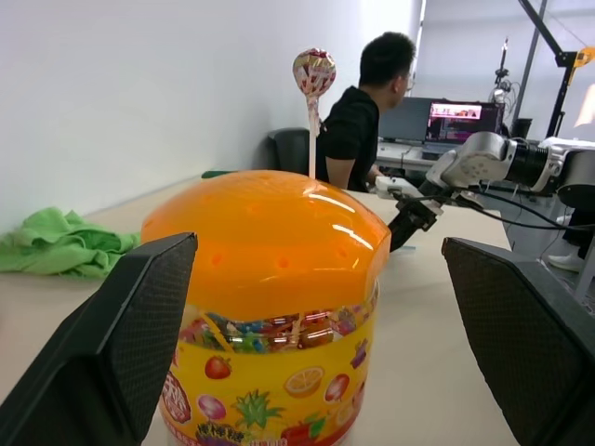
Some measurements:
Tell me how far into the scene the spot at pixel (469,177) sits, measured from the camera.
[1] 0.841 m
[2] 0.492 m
[2]
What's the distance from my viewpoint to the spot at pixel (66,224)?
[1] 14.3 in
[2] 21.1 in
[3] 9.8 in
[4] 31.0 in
[2]
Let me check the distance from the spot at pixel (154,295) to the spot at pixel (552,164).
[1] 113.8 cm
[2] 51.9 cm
[2]
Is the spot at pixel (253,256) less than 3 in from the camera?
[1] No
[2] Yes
[1]
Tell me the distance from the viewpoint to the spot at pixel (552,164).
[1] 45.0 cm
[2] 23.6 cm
[1]
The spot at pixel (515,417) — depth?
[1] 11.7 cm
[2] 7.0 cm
[2]
